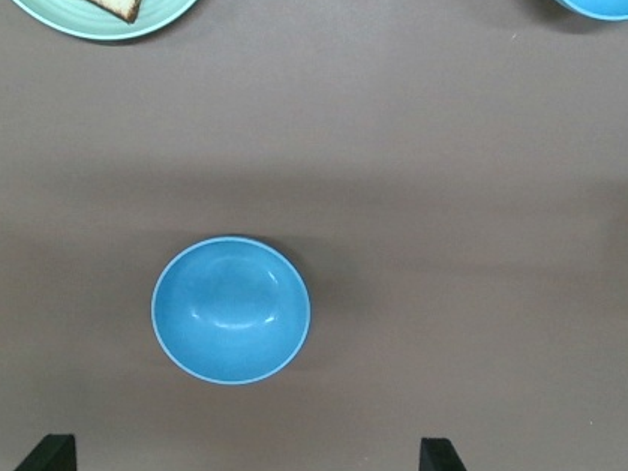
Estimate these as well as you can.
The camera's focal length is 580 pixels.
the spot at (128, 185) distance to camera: 501 mm
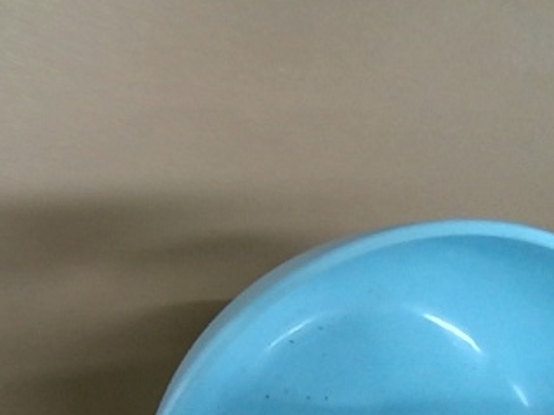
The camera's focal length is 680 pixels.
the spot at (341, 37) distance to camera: 283 mm
